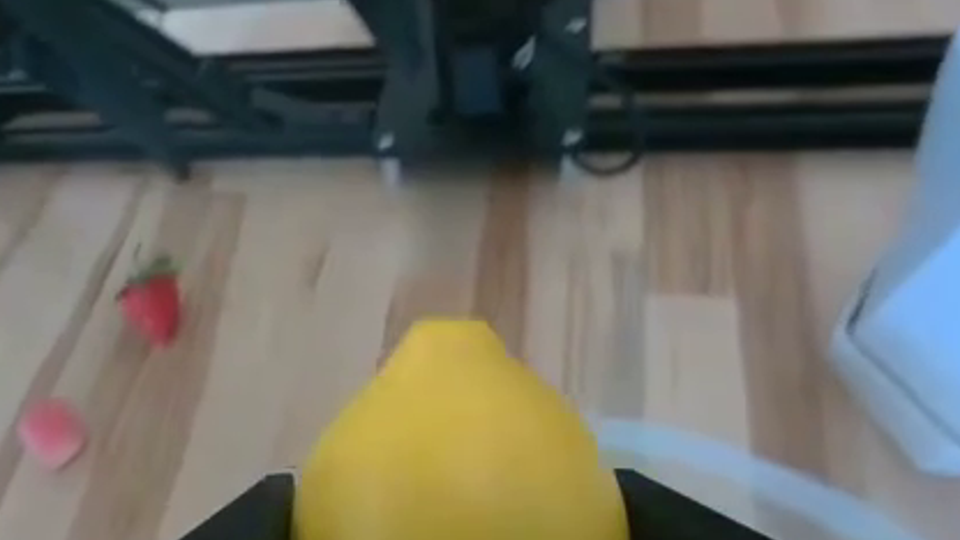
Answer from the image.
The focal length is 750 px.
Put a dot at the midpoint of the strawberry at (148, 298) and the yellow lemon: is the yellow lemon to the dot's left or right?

right

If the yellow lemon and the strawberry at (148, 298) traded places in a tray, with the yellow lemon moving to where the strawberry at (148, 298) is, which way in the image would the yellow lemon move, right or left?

left

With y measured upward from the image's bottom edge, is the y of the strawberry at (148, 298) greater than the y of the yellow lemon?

yes

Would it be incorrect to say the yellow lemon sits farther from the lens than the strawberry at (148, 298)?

yes

